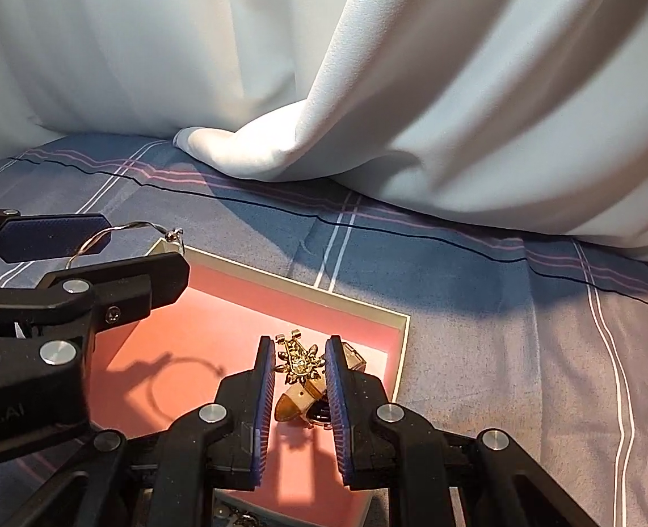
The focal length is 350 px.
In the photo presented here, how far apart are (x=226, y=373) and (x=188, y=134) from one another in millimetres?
324

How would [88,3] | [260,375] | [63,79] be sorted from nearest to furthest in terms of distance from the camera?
1. [260,375]
2. [88,3]
3. [63,79]

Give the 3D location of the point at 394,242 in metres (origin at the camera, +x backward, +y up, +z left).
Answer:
(-0.348, 0.021, -0.071)

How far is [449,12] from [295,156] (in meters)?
0.147

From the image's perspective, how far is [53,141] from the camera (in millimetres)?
480

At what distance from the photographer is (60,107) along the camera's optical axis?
41.4 cm

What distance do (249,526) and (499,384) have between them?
8.17 inches

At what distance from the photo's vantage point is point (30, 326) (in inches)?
2.23

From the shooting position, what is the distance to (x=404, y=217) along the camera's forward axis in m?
0.375

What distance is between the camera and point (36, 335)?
0.187 feet

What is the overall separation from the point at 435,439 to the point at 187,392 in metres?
0.203

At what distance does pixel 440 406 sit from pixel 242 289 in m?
0.175

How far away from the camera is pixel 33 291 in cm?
6.0

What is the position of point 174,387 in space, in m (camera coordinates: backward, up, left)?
(-0.223, -0.089, 0.105)

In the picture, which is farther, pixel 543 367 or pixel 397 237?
pixel 397 237

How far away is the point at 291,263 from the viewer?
321mm

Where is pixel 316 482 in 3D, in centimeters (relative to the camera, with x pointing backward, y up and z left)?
(-19.0, -13.9, 0.2)

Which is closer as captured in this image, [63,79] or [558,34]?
[558,34]

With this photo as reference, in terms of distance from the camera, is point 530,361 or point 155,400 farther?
point 530,361

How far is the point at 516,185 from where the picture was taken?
26.2 centimetres

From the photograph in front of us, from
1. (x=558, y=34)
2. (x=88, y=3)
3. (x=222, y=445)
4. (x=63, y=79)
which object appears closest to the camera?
(x=222, y=445)

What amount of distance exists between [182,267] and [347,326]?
0.546 feet

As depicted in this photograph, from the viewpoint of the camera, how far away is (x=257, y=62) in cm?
34.6
